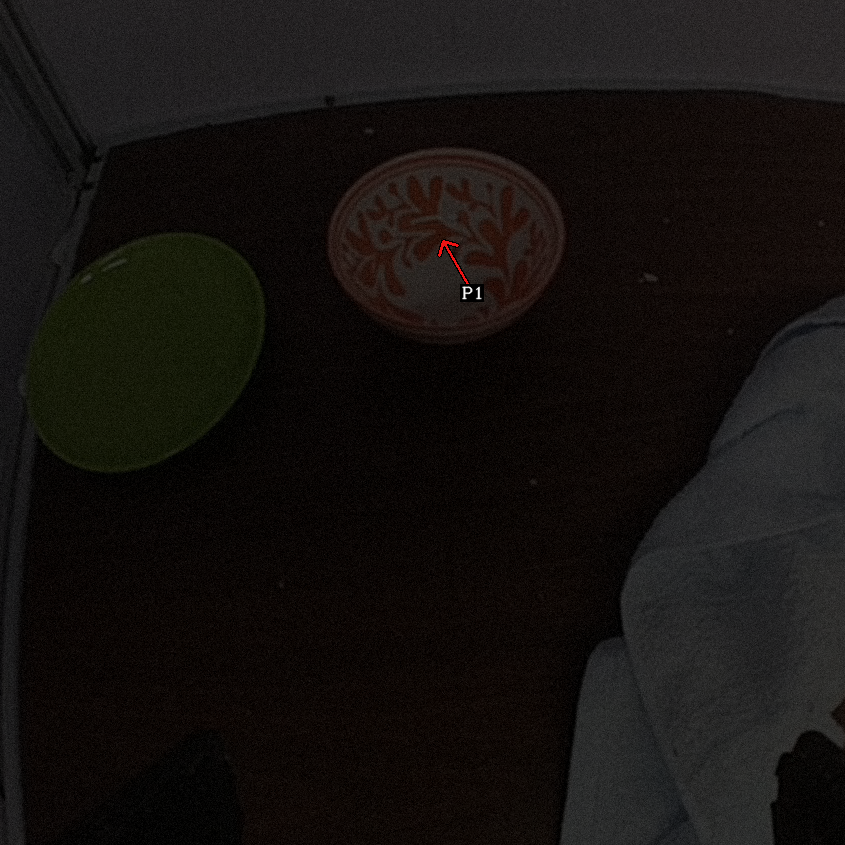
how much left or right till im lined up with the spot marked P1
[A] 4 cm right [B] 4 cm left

B

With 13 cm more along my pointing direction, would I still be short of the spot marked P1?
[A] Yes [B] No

A

